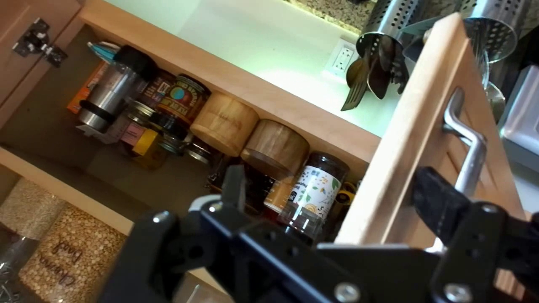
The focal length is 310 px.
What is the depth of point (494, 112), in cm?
59.9
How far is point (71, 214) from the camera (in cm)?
47.3
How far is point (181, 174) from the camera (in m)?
0.686
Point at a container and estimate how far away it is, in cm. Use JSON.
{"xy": [223, 125], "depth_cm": 45.0}
